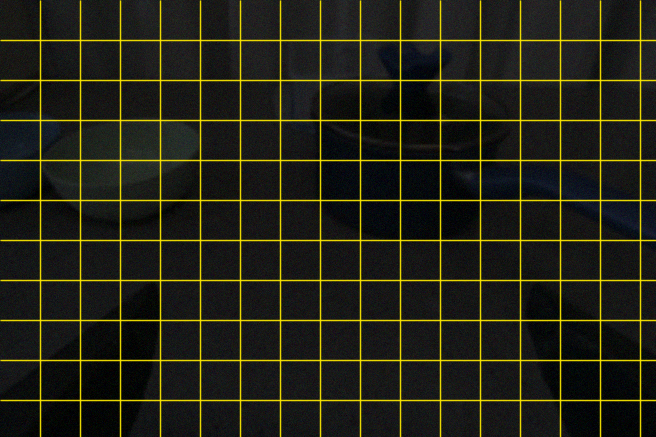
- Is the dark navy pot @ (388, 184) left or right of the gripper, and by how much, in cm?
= right: 6.0
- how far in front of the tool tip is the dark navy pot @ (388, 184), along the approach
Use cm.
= 22.6
